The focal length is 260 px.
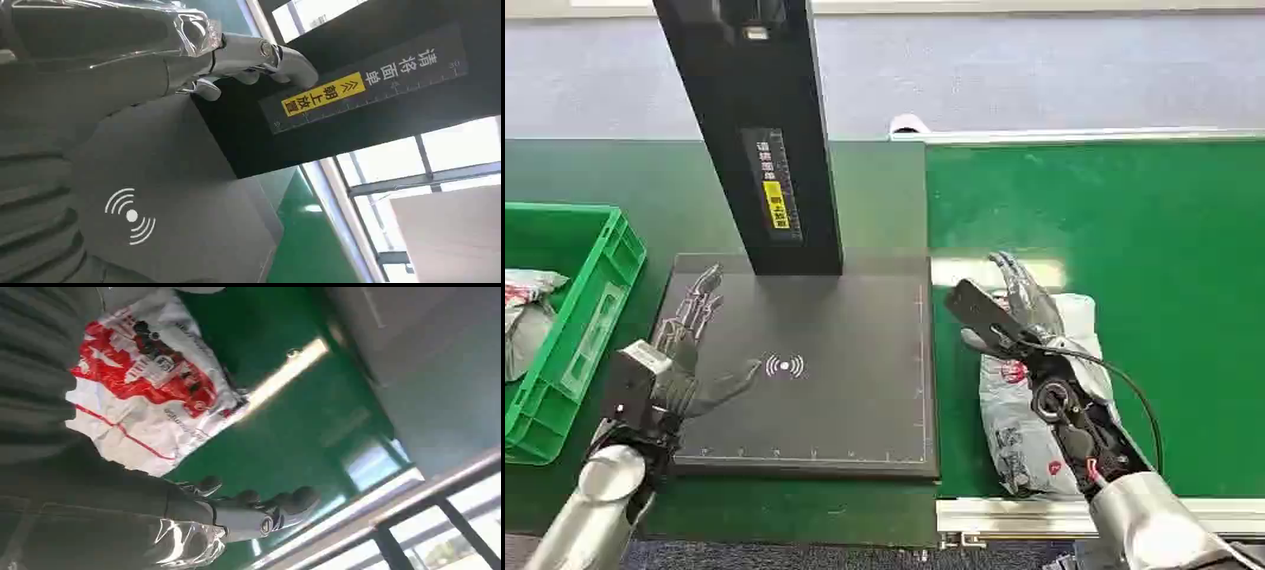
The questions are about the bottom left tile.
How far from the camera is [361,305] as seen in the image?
15.6cm

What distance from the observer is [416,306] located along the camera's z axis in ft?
0.54

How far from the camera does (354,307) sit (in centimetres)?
15.7
